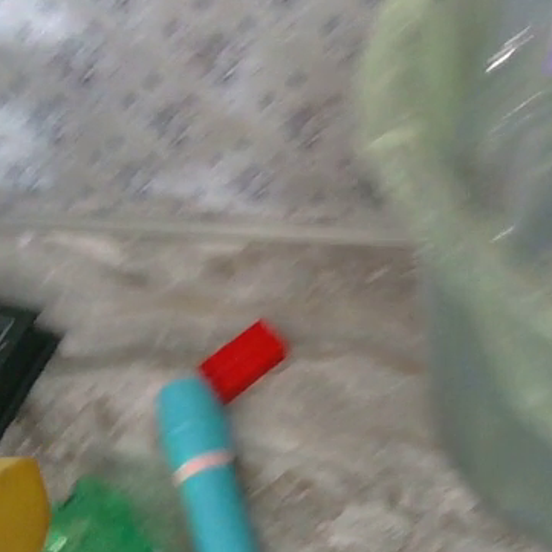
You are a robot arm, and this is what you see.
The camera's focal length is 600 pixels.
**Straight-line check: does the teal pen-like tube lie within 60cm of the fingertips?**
Yes.

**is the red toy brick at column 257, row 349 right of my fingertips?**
No.

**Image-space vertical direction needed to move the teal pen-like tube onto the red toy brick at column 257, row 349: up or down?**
Up.

